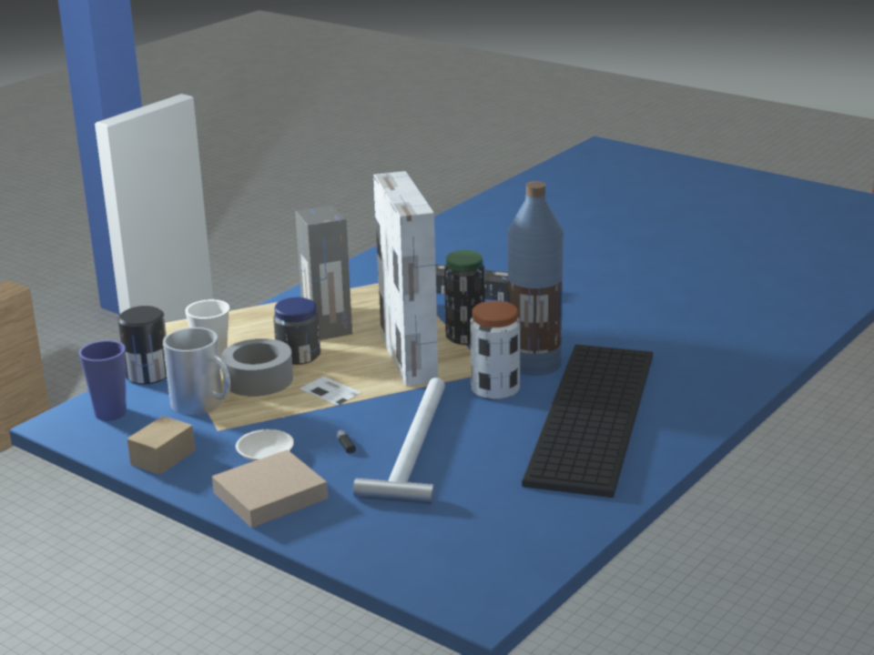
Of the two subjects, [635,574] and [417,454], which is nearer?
[417,454]

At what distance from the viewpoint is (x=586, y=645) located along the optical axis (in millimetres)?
3165

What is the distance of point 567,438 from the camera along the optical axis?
6.961 ft

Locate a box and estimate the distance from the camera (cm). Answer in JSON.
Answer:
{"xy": [269, 488], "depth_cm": 199.3}

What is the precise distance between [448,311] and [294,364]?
0.888ft

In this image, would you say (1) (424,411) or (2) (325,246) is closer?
(1) (424,411)

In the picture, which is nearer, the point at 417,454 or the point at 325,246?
the point at 417,454

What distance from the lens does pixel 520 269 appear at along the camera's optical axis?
88.95 inches

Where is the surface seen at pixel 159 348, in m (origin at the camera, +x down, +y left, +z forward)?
(0.034, 0.444, 2.318)

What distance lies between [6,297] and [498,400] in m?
2.024

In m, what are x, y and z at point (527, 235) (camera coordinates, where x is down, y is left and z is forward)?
(-0.143, -0.140, 2.233)

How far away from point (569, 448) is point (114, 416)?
70.3 centimetres

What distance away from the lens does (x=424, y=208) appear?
220.5 centimetres

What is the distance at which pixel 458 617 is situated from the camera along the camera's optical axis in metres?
1.771

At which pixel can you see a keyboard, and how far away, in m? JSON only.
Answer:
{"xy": [590, 422], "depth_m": 2.159}

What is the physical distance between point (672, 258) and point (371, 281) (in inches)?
22.55

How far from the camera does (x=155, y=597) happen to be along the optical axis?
11.015ft

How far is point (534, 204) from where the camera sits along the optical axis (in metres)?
2.233

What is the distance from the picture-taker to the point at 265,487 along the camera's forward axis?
6.547 feet
